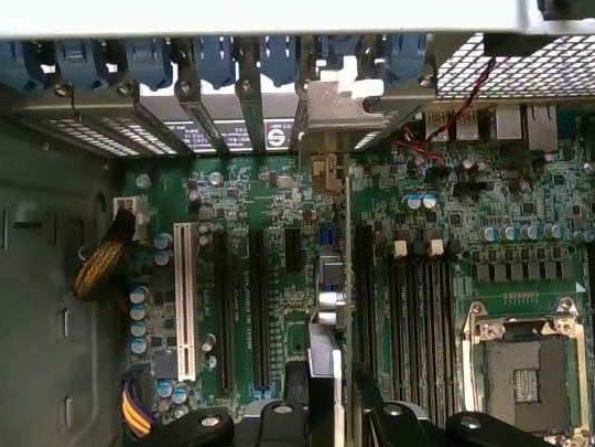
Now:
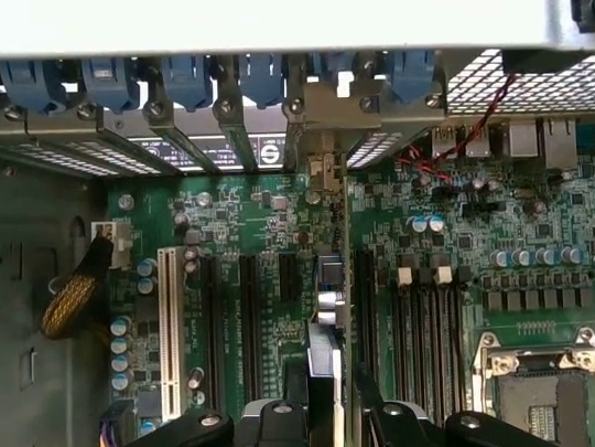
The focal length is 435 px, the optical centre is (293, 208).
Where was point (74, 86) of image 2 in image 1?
[114, 67]
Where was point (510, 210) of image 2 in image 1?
[497, 189]
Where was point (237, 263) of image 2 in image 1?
[246, 237]
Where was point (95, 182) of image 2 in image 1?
[115, 162]
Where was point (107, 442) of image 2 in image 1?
[129, 396]
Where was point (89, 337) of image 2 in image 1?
[110, 305]
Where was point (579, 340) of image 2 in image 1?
[559, 309]
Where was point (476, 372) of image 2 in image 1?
[466, 338]
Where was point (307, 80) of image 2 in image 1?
[316, 63]
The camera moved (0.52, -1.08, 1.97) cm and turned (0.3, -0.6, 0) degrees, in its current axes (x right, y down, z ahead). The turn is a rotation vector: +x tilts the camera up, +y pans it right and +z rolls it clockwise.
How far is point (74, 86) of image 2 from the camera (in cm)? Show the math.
Match in image 1: (114, 67)
Lens distortion: small
Without the rotation = (114, 67) rotated by (-0.3, 0.6, 0) degrees = (120, 70)
Parallax in x = 120 - 74 = 46 px
Pixels from centre = 120 - 293 = -173 px
Depth = (focal length × move right - pixels from centre × move ahead) / parallax = (435 × 0.52 - (-173) × 1.97) / 46 = (226.2 - (-340.81)) / 46 = 567.01 / 46 = 12.3 cm
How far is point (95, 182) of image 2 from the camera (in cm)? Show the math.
Match in image 1: (115, 162)
Lens distortion: small
Without the rotation = (115, 162) rotated by (-0.3, 0.6, 0) degrees = (120, 164)
Parallax in x = 120 - 95 = 25 px
Pixels from centre = 120 - 293 = -173 px
Depth = (focal length × move right - pixels from centre × move ahead) / parallax = (435 × 0.52 - (-173) × 1.97) / 25 = (226.2 - (-340.81)) / 25 = 567.01 / 25 = 22.7 cm
